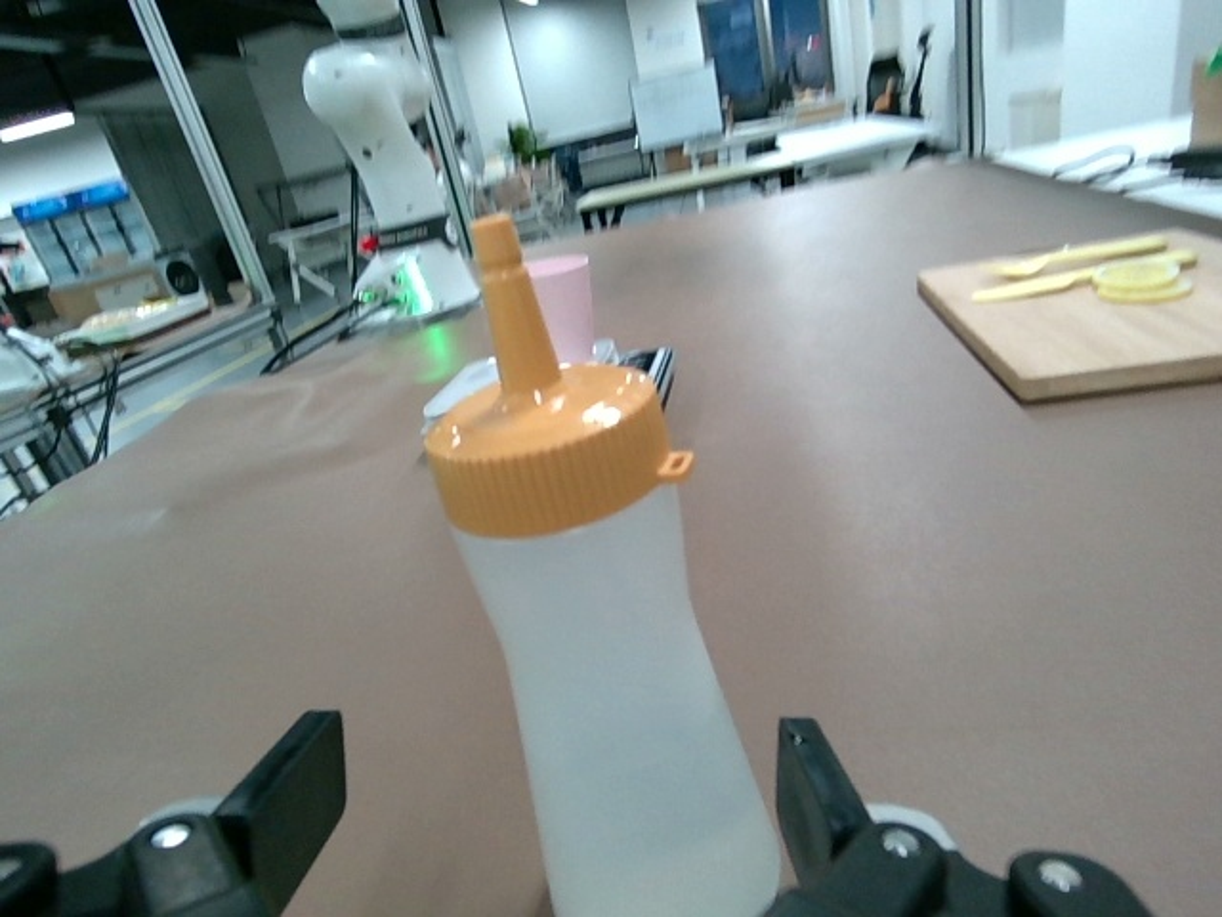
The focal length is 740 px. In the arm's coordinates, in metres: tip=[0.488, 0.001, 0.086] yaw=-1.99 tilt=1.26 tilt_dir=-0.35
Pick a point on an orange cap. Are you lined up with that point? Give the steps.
Orange cap: pixel (548, 449)
Spot straight below the gripper: (582, 774)
Offset right in the image ≈ 0.014 m (as if seen from straight overhead; perspective puts the point's pixel left of the landing spot)
Offset up in the image ≈ 0.004 m
Image right, in the arm's axes = (cos(yaw), sin(yaw)) = (cos(-1.99), sin(-1.99)) = (-0.407, -0.913)
Image up, in the arm's axes = (-sin(yaw), cos(yaw)) = (0.913, -0.407)
Move = offset right · image right + offset up · image up = 0.014 · (-0.407, -0.913) + 0.004 · (0.913, -0.407) = (-0.002, -0.014) m
New position = tip + move = (0.488, 0.001) + (-0.002, -0.014) = (0.486, -0.013) m
Distance to move = √((-0.002)² + (-0.014)²) = 0.014 m
Lined up (within 0.02 m)? 0.014 < 0.02, so yes
